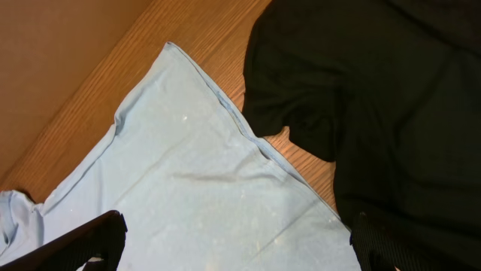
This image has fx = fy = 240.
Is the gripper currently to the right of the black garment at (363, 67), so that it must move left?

no

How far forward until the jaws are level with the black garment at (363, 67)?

11.5 in

